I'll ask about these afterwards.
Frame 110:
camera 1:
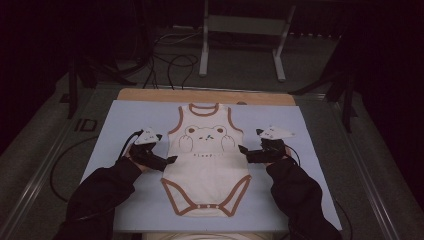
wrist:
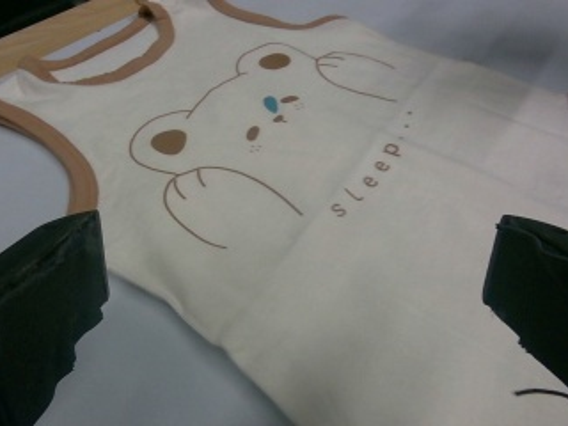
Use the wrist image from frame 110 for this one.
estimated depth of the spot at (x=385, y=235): 194 mm
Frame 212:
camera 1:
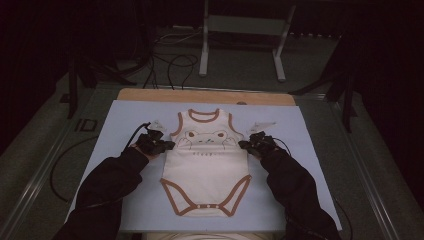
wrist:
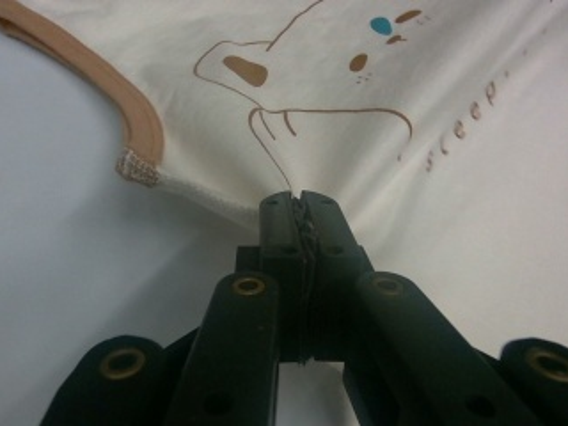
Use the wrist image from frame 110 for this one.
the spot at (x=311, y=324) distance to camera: 163 mm
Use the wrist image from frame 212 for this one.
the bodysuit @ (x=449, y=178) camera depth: 176 mm
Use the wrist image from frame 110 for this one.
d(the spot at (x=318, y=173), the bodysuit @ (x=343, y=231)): 41 mm
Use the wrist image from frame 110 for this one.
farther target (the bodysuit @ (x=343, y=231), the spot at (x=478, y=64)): The spot at (x=478, y=64)
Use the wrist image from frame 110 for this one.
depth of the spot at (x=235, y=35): 308 mm
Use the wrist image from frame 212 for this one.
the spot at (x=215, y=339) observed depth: 59 mm
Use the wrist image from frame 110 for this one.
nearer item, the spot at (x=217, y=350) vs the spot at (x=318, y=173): The spot at (x=217, y=350)
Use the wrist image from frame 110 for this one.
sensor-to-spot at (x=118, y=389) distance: 142 mm
